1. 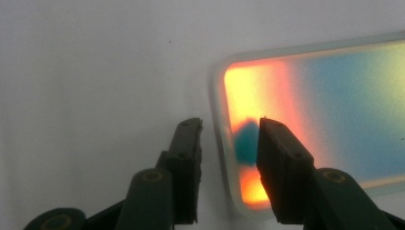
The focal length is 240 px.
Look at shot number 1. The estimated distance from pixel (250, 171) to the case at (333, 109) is 2.1 in.
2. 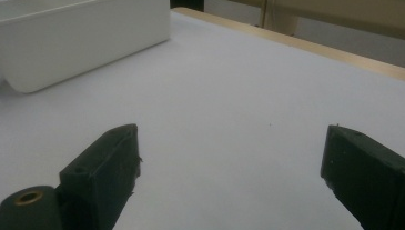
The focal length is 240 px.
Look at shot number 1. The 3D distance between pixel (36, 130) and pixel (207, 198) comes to 3.4 in.
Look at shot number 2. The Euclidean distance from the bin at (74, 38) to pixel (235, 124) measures 9.7 in.
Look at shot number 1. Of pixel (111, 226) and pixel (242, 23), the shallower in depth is pixel (111, 226).
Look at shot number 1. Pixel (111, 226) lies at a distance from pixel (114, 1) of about 3.9 in.
